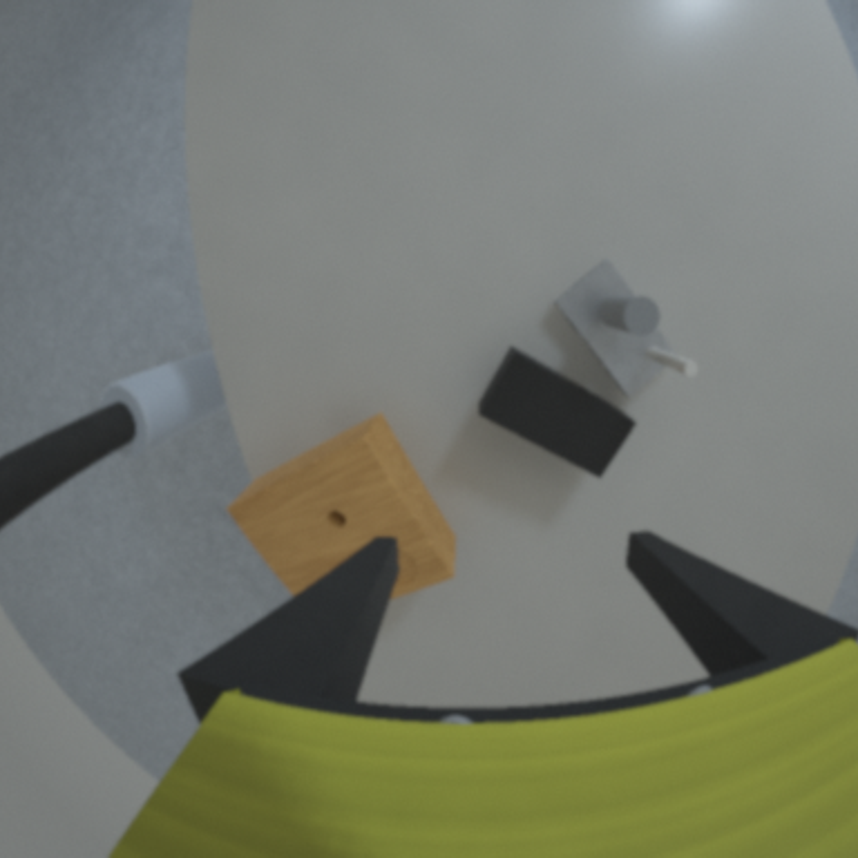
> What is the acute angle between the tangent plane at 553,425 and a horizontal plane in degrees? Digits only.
0
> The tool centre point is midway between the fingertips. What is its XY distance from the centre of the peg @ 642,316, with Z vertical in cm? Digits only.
12
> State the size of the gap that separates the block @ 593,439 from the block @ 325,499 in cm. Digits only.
8
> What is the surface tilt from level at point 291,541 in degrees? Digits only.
0
